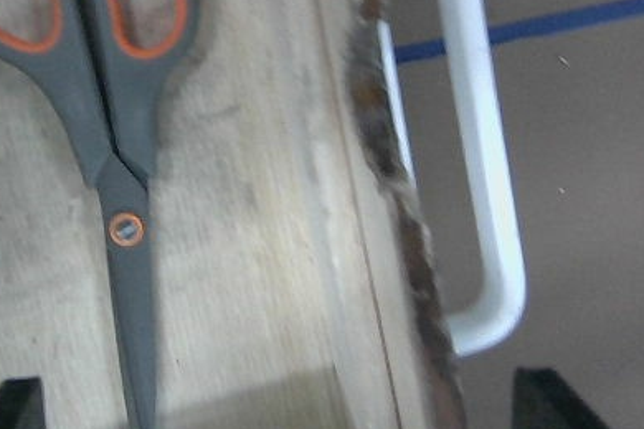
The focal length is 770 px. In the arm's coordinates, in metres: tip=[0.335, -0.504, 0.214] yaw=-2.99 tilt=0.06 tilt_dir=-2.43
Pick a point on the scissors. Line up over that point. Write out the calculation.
Scissors: at (101, 58)
Where the gripper would land: (240, 267)
Gap right in the picture ≈ -0.043 m
Gap up in the picture ≈ 0.070 m
Picture right, in the arm's axes = (cos(yaw), sin(yaw)) = (cos(-2.99), sin(-2.99)) = (-0.989, -0.151)
Picture up, in the arm's axes = (-sin(yaw), cos(yaw)) = (0.151, -0.989)
Move = gap right · picture right + gap up · picture up = -0.043 · (-0.989, -0.151) + 0.070 · (0.151, -0.989) = (0.053, -0.063) m
Goal = tip + move = (0.335, -0.504) + (0.053, -0.063) = (0.388, -0.567) m
Length of the move = √(0.053² + (-0.063)²) = 0.082 m
Lined up to begin with (within 0.02 m)? 0.082 ≥ 0.02, so no
